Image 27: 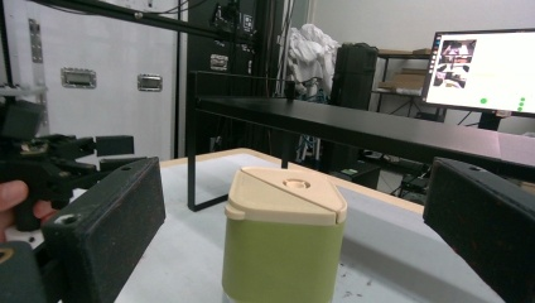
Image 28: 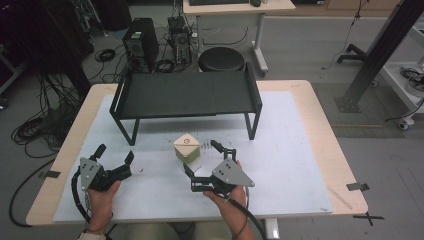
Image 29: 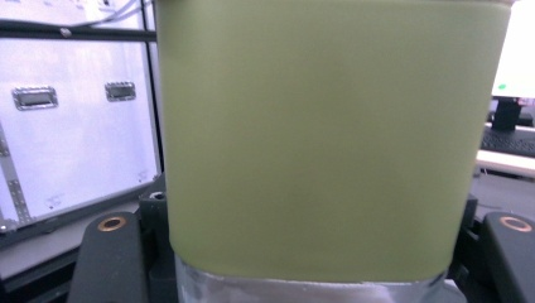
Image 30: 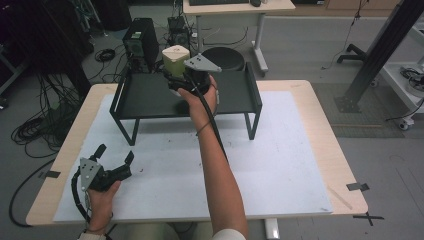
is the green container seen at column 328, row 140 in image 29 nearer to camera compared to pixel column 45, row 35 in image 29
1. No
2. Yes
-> 2.
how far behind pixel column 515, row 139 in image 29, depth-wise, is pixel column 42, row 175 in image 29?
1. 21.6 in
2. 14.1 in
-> 2.
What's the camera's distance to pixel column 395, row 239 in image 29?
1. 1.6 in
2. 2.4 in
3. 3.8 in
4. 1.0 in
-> 2.
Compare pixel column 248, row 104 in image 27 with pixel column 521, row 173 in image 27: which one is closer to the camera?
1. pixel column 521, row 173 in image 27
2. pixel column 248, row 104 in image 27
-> 1.
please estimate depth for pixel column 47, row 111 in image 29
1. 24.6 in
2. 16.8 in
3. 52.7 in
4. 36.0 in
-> 3.
